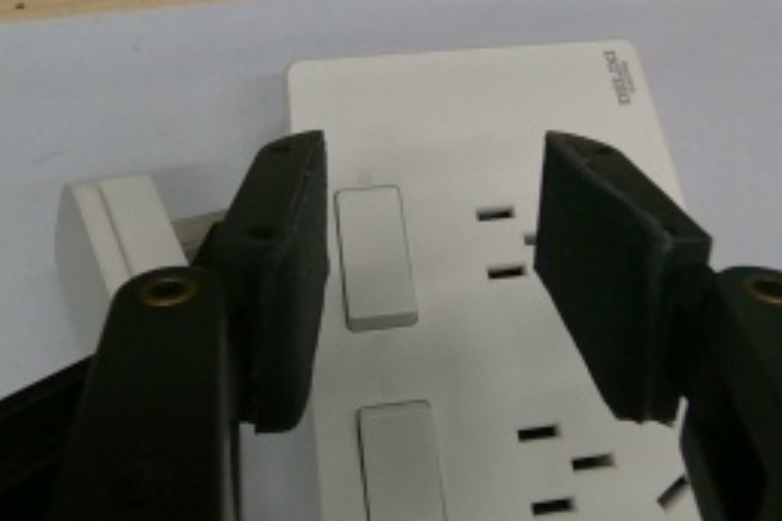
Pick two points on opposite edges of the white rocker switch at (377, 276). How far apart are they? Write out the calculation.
Real size ≈ 2.9 cm
Endpoints: (369, 189), (383, 328)
Size in the image = √((383 - 369)² + (328 - 189)²) = 140 px
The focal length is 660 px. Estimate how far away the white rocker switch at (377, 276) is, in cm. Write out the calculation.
Depth = focal length · real size / size in the image = 660 · 2.9 / 140 = 13.7 cm
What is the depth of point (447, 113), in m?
0.148
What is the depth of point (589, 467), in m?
0.120
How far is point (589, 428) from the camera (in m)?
0.123
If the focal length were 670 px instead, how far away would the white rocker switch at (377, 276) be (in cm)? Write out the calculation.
Depth = focal length · real size / size in the image = 670 · 2.9 / 140 = 13.9 cm
